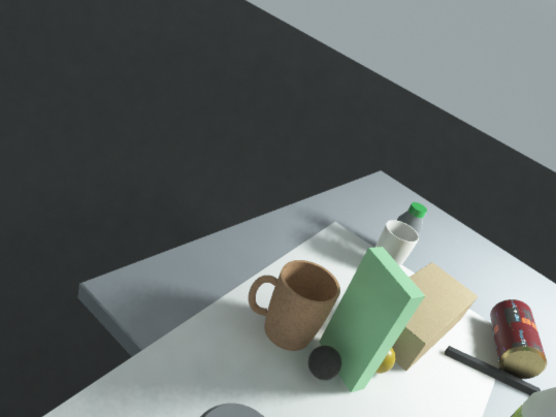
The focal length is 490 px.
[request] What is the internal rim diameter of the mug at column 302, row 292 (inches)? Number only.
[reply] 2.8
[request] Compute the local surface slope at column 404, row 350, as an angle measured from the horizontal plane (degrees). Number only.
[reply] 90
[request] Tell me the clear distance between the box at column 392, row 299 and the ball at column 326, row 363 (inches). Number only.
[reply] 0.2
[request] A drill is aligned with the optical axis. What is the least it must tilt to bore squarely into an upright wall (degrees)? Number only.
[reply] 31
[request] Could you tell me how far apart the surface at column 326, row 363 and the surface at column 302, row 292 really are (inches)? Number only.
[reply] 4.5
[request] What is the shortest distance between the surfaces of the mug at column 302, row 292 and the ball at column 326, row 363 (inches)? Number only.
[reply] 0.6
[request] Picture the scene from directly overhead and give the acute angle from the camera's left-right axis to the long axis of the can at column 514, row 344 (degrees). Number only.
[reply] 75
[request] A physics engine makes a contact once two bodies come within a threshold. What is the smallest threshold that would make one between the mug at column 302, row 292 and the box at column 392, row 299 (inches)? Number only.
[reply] 0.2
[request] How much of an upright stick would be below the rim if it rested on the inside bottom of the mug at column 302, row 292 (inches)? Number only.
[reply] 3.5
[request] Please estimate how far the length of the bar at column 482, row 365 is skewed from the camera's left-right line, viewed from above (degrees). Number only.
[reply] 19
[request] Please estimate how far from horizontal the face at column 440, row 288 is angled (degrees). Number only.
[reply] 0
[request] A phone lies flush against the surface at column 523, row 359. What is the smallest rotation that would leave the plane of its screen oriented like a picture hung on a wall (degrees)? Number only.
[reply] 0
